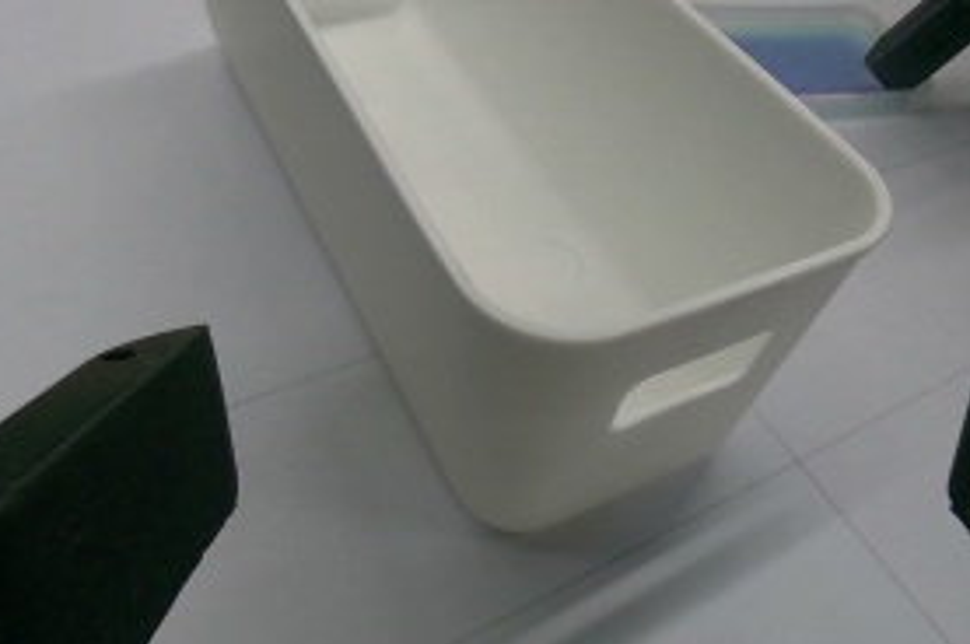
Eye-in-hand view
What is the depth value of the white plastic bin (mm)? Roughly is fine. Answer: Along the camera's viewing axis, the white plastic bin is 273mm out.
